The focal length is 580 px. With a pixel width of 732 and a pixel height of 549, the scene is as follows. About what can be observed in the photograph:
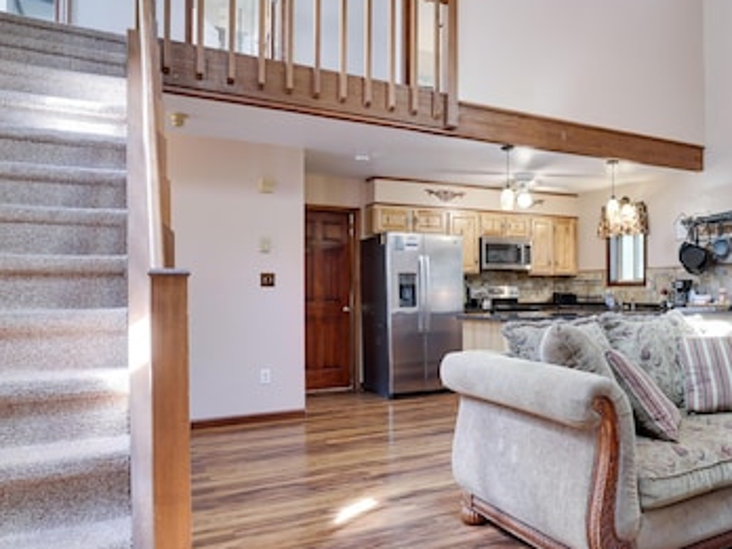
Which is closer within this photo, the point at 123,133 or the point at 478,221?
the point at 123,133

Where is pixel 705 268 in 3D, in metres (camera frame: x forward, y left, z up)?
(5.36, -3.47, 0.07)

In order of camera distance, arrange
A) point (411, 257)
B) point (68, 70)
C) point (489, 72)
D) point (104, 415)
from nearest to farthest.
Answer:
point (104, 415)
point (68, 70)
point (489, 72)
point (411, 257)

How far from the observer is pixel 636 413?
7.04 ft

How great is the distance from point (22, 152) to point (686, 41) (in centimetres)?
540

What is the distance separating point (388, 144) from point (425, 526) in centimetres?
315

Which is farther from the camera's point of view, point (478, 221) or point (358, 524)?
point (478, 221)

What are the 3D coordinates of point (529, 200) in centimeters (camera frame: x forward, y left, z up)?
(509, -150, 67)

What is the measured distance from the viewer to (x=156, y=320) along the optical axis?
1.45 m

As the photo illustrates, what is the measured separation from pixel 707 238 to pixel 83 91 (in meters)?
5.25

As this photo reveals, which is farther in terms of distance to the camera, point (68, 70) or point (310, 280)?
point (310, 280)

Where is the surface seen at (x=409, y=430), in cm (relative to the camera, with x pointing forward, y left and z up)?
(455, -37, -123)

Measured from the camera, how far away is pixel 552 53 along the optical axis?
4627 mm

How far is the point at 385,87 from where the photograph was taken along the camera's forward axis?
13.7ft

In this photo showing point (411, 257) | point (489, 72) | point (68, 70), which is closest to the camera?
point (68, 70)

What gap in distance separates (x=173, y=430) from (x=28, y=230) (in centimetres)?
142

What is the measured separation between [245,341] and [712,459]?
3.85m

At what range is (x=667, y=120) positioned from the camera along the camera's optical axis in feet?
16.8

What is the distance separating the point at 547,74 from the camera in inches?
181

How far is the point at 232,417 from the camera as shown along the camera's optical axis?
4987 millimetres

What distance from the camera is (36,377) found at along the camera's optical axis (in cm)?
193

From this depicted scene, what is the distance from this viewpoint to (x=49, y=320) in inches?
80.2

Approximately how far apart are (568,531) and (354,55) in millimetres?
4882
